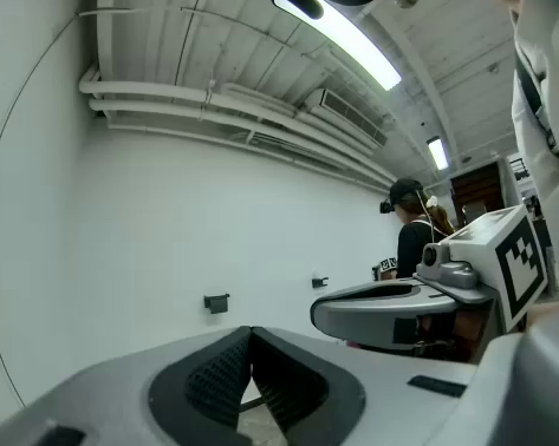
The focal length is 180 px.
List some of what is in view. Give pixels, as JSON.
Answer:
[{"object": "ceiling lamp", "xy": [340, 35]}]

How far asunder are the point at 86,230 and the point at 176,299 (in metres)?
0.837

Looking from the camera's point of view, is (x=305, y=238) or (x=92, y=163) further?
(x=305, y=238)

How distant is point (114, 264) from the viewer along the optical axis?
2.865 ft

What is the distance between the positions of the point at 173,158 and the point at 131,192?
0.479 meters

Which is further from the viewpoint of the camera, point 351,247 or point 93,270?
point 351,247

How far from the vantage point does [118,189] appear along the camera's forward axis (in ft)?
3.355

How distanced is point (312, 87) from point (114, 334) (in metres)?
2.704

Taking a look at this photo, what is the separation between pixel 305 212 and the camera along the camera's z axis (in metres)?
2.074

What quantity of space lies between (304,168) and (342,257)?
124.4 cm

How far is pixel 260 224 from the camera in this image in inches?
65.70

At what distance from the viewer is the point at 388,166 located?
10.536 feet

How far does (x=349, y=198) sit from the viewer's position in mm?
2757

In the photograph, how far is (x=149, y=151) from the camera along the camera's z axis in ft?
4.098

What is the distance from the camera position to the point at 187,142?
148.7 cm

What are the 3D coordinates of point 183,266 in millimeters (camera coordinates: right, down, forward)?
(-699, 315, 1163)

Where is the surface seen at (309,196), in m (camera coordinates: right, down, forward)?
(0.362, -0.325, 2.201)

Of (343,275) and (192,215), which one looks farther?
(343,275)
